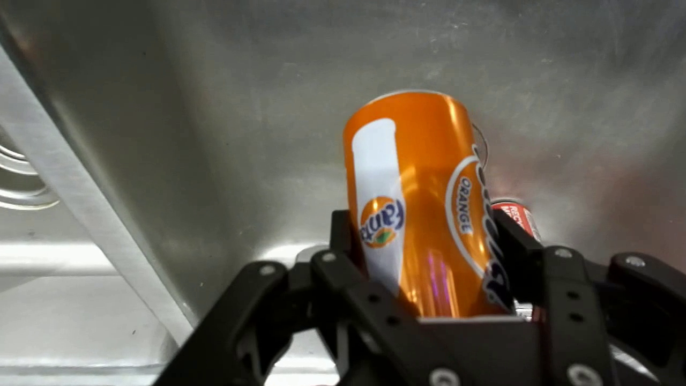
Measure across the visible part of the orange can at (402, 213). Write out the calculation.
Real size: about 5.2 cm
Endpoints: (353, 225), (488, 194)
Size in the image = sqrt((488 - 353)^2 + (225 - 194)^2) = 139 px
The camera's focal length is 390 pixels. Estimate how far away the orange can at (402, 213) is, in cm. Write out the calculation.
Distance = focal length * real size / size in the image = 390 * 5.2 / 139 = 14.6 cm
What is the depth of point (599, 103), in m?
0.290
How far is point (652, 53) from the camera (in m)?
0.258
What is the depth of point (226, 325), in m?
0.094
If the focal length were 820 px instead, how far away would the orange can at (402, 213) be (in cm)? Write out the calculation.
Distance = focal length * real size / size in the image = 820 * 5.2 / 139 = 30.7 cm
